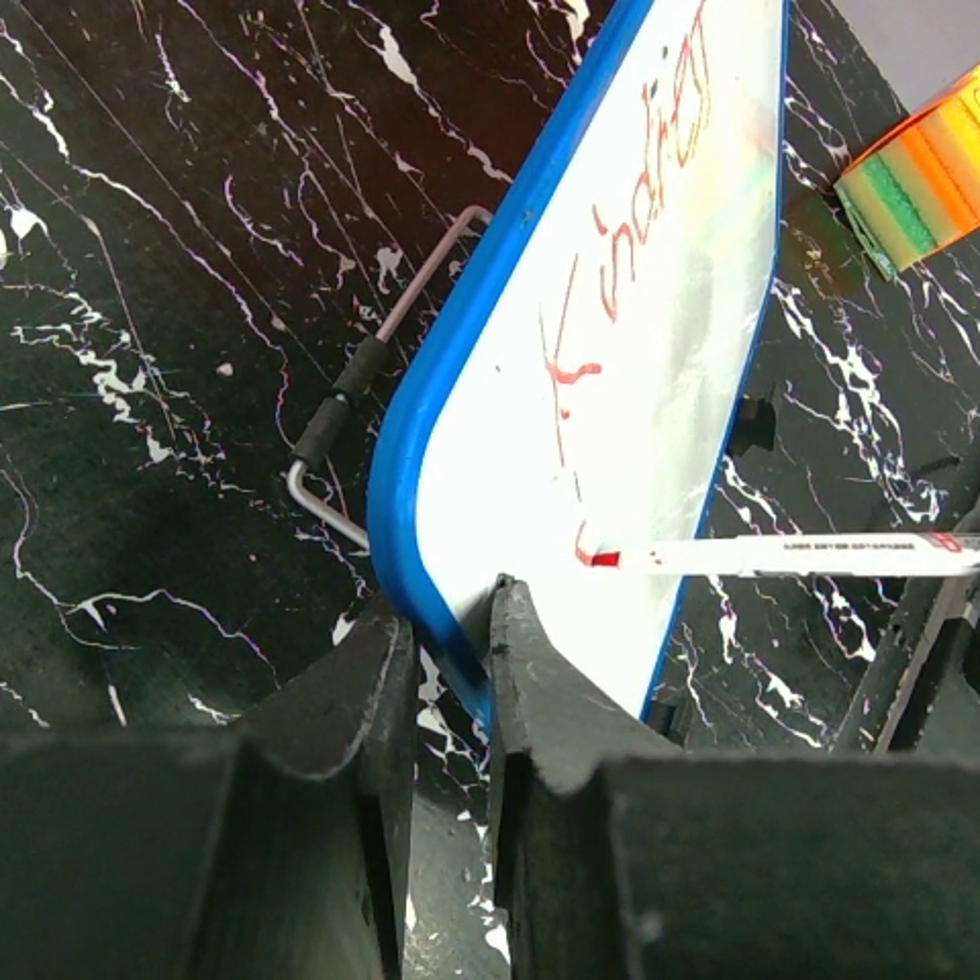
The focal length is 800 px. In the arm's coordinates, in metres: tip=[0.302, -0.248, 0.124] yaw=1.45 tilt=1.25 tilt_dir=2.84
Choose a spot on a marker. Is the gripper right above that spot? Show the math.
Marker: pixel (870, 556)
Spot straight below the gripper: (448, 600)
Error right in the image ≈ 0.099 m
Error up in the image ≈ 0.018 m
Image right, in the arm's axes = (cos(yaw), sin(yaw)) = (cos(1.45), sin(1.45)) = (0.121, 0.993)
Image up, in the arm's axes = (-sin(yaw), cos(yaw)) = (-0.993, 0.121)
Move = error right × image right + error up × image up = 0.099 × (0.121, 0.993) + 0.018 × (-0.993, 0.121) = (-0.006, 0.100) m
Target = tip + move = (0.302, -0.248) + (-0.006, 0.100) = (0.296, -0.148) m
Length of the move = √((-0.006)² + 0.100²) = 0.100 m
Lined up (within 0.02 m)? 0.100 ≥ 0.02, so no
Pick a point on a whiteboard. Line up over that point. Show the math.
Whiteboard: pixel (562, 409)
Spot straight below the gripper: (448, 600)
Error right in the image ≈ 0.016 m
Error up in the image ≈ 0.036 m
Image right, in the arm's axes = (cos(yaw), sin(yaw)) = (cos(1.45), sin(1.45)) = (0.121, 0.993)
Image up, in the arm's axes = (-sin(yaw), cos(yaw)) = (-0.993, 0.121)
Move = error right × image right + error up × image up = 0.016 × (0.121, 0.993) + 0.036 × (-0.993, 0.121) = (-0.034, 0.020) m
Target = tip + move = (0.302, -0.248) + (-0.034, 0.020) = (0.268, -0.228) m
Length of the move = √((-0.034)² + 0.020²) = 0.039 m
Lined up already (within 0.02 m)? 0.039 ≥ 0.02, so no
